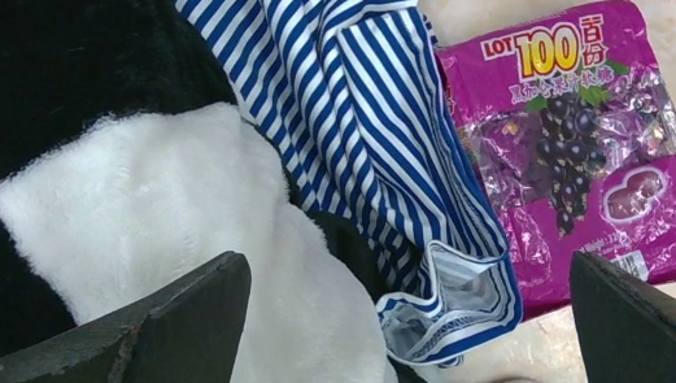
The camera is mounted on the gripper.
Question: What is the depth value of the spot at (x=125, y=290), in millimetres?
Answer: 162

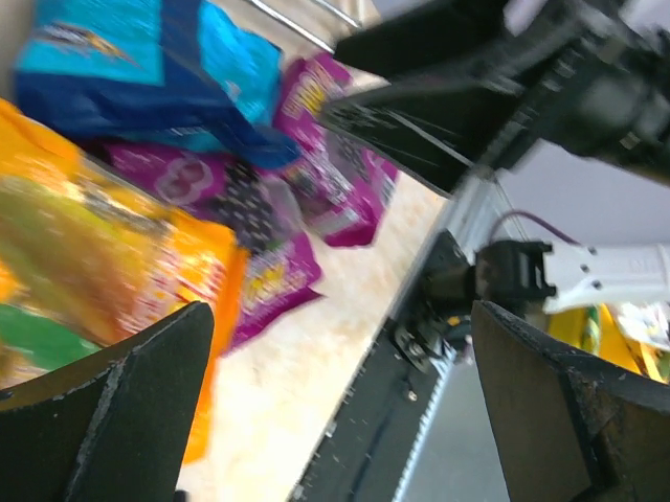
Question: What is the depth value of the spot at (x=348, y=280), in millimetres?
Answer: 483

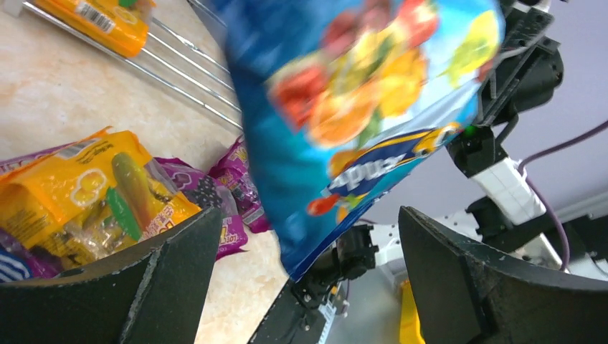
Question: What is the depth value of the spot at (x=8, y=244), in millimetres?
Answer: 254

